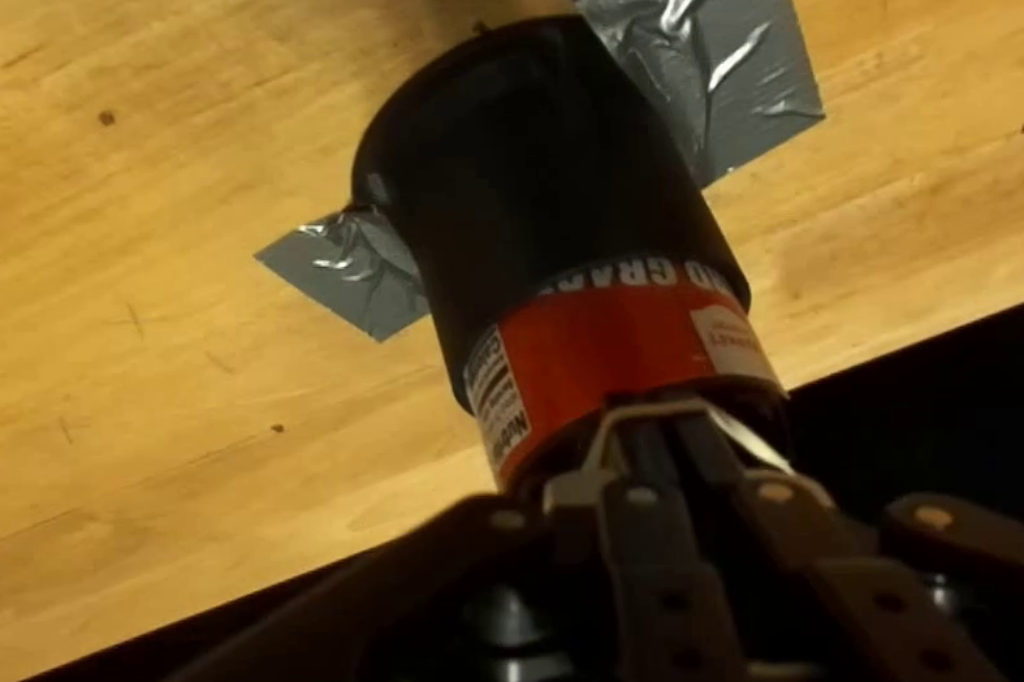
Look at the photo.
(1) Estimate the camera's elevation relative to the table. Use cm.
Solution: 19.0 cm
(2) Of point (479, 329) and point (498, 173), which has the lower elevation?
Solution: point (498, 173)
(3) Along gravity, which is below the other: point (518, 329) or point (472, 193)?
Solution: point (472, 193)
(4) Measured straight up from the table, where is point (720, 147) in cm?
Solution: 0.0 cm
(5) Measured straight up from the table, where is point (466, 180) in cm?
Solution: 3.2 cm
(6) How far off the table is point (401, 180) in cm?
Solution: 1.6 cm
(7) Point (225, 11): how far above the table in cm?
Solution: 0.0 cm
